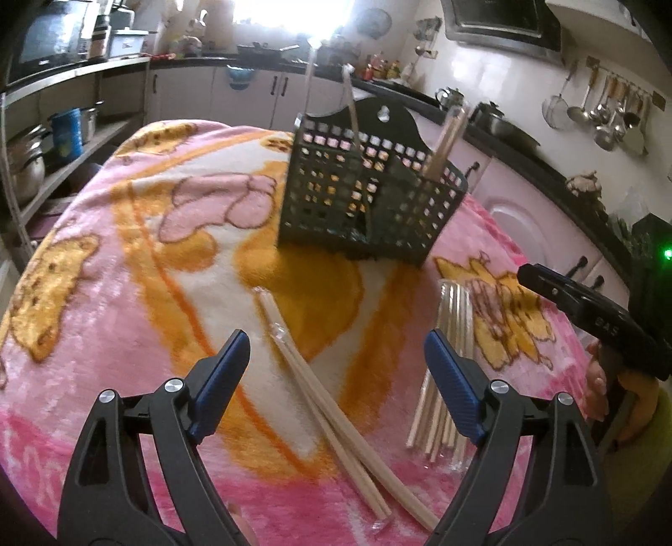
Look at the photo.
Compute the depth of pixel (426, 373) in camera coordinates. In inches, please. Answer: 8 in
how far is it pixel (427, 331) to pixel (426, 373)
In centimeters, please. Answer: 5 cm
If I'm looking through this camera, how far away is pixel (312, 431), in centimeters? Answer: 14 cm
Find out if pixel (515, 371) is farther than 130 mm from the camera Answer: yep
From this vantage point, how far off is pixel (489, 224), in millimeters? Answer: 487 mm
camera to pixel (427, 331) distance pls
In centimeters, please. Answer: 23 cm
